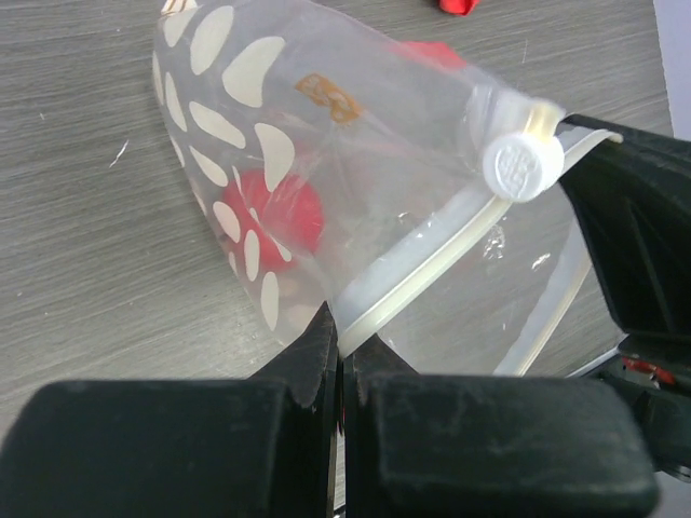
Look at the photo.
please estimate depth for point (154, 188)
340 millimetres from the camera.
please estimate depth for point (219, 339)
365 millimetres from the camera.
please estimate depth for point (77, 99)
316 millimetres from the camera.
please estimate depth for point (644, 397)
464 millimetres from the camera.
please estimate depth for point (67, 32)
312 millimetres from the camera.
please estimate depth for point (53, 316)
317 millimetres from the camera.
